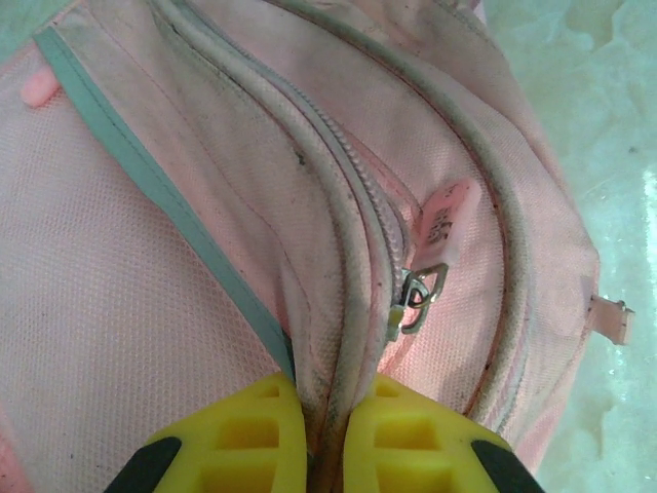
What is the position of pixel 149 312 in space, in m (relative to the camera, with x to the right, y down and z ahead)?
(-0.050, 0.018, 0.117)

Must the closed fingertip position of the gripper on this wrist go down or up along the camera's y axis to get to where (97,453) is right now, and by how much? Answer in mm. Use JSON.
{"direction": "down", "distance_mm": 23}

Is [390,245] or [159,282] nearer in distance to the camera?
[390,245]

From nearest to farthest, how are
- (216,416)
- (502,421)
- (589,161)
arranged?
(216,416) < (502,421) < (589,161)

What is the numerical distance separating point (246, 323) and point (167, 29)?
0.317ft

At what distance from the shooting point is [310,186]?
0.09m

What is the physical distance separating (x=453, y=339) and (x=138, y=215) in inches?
3.90

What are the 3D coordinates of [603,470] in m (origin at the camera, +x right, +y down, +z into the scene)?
(0.119, 0.093, 0.168)

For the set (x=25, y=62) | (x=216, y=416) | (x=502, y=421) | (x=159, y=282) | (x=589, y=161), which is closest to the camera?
(x=216, y=416)

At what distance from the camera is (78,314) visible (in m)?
0.12

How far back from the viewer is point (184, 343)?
11.1 cm

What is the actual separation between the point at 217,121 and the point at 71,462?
0.351 feet

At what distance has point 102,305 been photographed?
122 mm

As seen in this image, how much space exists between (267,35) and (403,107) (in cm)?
5.7

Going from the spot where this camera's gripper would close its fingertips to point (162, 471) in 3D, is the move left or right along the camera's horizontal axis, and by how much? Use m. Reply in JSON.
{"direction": "left", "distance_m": 0.023}

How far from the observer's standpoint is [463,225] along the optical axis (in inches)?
3.44

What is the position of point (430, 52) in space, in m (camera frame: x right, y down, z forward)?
(0.036, -0.064, 0.131)

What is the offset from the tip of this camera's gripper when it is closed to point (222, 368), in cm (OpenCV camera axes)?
(-2.7, -0.3, 1.2)

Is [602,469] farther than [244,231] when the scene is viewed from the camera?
Yes

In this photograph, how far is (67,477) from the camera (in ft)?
0.38

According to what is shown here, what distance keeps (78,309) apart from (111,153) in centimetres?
5.0

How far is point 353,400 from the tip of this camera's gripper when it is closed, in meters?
0.02

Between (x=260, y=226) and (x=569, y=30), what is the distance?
9.15 inches

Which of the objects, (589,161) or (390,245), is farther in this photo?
(589,161)

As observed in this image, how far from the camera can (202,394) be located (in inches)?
4.18

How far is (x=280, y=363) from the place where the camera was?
0.298ft

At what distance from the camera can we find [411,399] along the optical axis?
0.08m
